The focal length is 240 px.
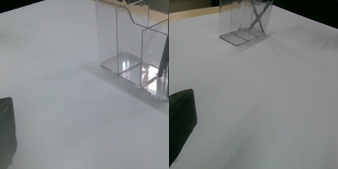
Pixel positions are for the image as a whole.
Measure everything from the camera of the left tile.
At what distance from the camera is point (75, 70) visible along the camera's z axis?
359mm

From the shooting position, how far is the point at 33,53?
0.419 m

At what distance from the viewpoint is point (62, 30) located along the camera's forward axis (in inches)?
19.15

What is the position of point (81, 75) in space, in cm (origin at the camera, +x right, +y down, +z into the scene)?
(-0.3, -1.3, 34.6)

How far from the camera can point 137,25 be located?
0.261m

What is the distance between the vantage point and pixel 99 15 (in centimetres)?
31.1

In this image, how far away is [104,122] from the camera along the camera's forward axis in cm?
26.5

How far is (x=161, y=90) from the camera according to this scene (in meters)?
0.276

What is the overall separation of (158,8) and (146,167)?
19.8cm

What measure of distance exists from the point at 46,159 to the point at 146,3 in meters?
0.224

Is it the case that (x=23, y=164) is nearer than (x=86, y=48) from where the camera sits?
Yes

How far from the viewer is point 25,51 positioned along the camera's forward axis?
0.427 m

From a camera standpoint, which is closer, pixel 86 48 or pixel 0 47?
pixel 86 48

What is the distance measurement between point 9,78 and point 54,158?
0.173m

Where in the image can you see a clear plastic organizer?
[150,43]

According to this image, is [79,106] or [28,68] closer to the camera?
[79,106]

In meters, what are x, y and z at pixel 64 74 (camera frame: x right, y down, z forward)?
(-0.029, -0.015, 0.355)

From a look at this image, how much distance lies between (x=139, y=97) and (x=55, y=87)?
0.115m
